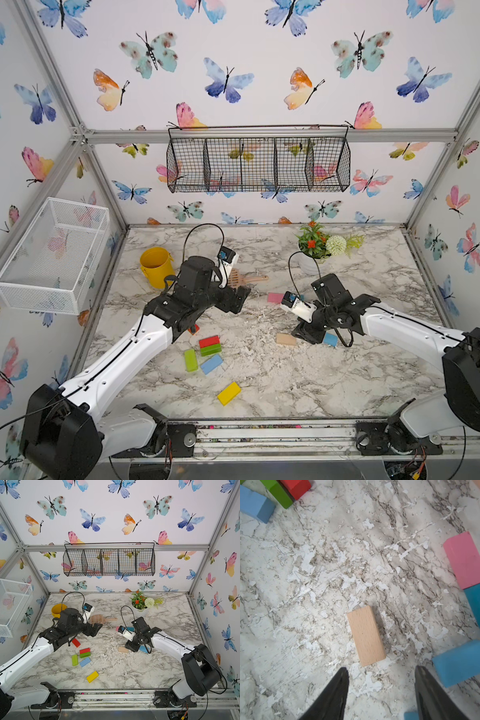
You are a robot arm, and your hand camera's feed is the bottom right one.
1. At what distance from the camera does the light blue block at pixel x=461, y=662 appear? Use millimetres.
148
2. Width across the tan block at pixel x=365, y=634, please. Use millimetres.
30
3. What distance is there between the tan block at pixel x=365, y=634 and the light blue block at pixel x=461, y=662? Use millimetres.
110
